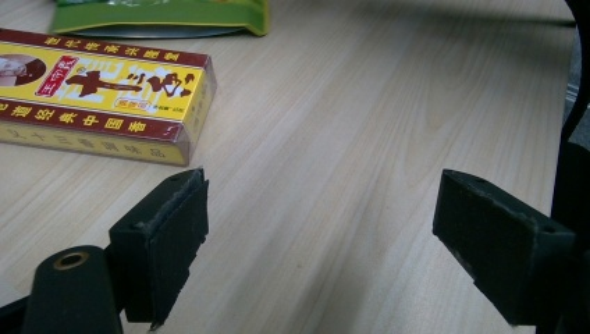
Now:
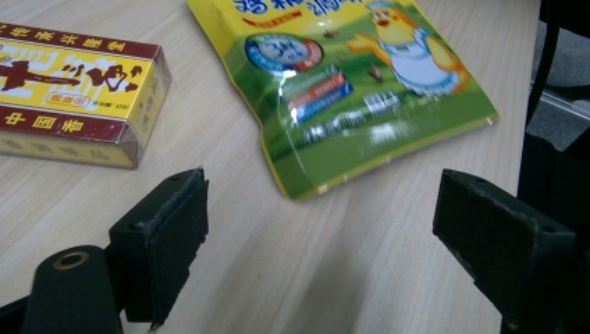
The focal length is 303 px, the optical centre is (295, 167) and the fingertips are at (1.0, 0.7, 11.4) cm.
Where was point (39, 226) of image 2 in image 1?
[106, 214]
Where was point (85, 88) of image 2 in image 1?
[146, 94]
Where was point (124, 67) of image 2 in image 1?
[179, 75]
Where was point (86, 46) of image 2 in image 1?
[147, 57]
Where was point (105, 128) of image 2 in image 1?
[164, 129]
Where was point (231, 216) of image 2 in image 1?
[273, 210]
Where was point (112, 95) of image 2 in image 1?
[169, 100]
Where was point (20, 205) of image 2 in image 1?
[91, 196]
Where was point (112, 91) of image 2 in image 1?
[169, 96]
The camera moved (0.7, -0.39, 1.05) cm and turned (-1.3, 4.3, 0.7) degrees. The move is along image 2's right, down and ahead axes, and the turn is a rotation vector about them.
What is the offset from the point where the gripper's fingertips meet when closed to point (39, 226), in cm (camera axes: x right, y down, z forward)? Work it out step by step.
In image 1: (106, 214)
Lens distortion: small
Without the rotation = (106, 214) rotated by (1.3, -4.3, -0.7) degrees = (74, 212)
Parallax in x = 74 − 39 = 35 px
Pixels from centre = 74 − 295 = -221 px
Depth = (focal length × move right − pixels from centre × move ahead) ÷ parallax = (303 × 0.7 − (-221) × 1.05) ÷ 35 = (212.1 − (-232.05)) ÷ 35 = 444.15 ÷ 35 = 12.7 cm
Right of the camera = (x − centre x) × depth ÷ focal length = (39 − 295) × 12.7 ÷ 303 = -10.7 cm
Down from the camera = (y − centre y) × depth ÷ focal length = (226 − 167) × 12.7 ÷ 303 = 2.5 cm
From the fingertips = (right, down, depth) − fingertips = (-10.7, 2.5, 12.7) − (1.0, 0.7, 11.4) = (-11.7, 1.8, 1.3) cm
Between the fingers? no
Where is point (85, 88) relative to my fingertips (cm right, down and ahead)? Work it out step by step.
In image 1: (146, 94)
Lens distortion: small
Without the rotation = (146, 94) rotated by (1.3, -4.3, -0.7) degrees = (115, 86)
Parallax in x = 115 − 85 = 30 px
Pixels from centre = 115 − 295 = -180 px
Depth = (focal length × move right − pixels from centre × move ahead) ÷ parallax = (303 × 0.7 − (-180) × 1.05) ÷ 30 = (212.1 − (-189)) ÷ 30 = 401.1 ÷ 30 = 13.4 cm
Right of the camera = (x − centre x) × depth ÷ focal length = (85 − 295) × 13.4 ÷ 303 = -9.3 cm
Down from the camera = (y − centre y) × depth ÷ focal length = (88 − 167) × 13.4 ÷ 303 = -3.5 cm
From the fingertips = (right, down, depth) − fingertips = (-9.3, -3.5, 13.4) − (1.0, 0.7, 11.4) = (-10.3, -4.2, 2.0) cm
Between the fingers? no
